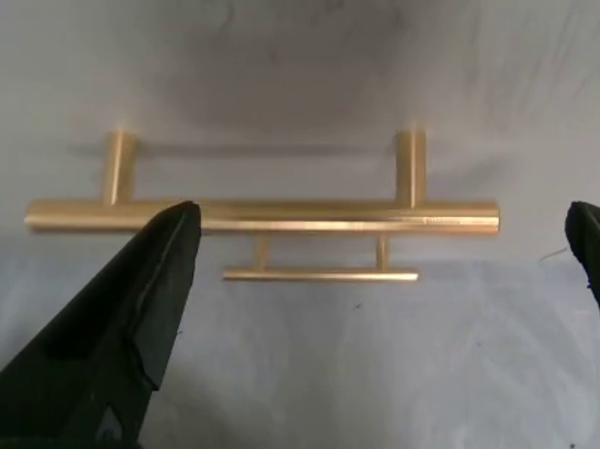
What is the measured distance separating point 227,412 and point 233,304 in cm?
12.3

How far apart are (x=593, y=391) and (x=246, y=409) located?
0.394m

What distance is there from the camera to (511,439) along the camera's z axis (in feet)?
1.700

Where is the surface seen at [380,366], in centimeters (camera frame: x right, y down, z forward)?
(9.3, 16.4, 55.5)

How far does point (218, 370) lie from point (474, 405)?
0.971 ft

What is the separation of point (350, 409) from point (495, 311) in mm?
202

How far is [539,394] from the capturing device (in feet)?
1.719

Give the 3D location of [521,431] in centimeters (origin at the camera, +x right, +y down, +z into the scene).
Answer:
(24.7, 23.2, 51.8)

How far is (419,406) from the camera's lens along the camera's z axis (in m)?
0.541

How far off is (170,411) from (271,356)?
131 millimetres

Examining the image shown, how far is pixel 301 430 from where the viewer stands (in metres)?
0.553

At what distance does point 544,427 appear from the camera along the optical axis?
516 mm

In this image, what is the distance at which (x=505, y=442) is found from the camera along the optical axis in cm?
51.9

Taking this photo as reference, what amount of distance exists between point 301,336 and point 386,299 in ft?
0.357

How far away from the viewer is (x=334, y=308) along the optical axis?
57.6cm

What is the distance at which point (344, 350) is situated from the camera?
56.5 centimetres

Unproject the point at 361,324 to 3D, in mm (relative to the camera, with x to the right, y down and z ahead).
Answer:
(72, 118, 568)

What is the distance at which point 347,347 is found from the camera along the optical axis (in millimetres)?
565
